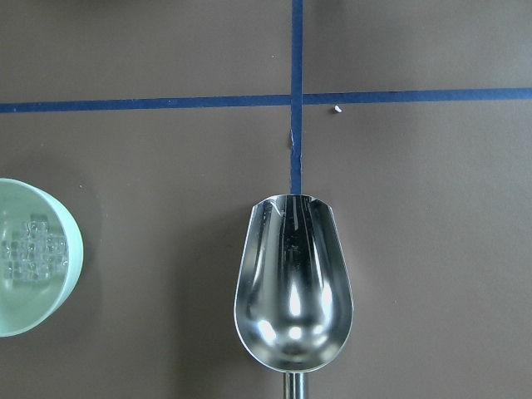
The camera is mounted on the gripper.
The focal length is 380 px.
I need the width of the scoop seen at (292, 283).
96 mm
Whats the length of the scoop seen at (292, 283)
149 mm
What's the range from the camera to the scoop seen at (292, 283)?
332 mm
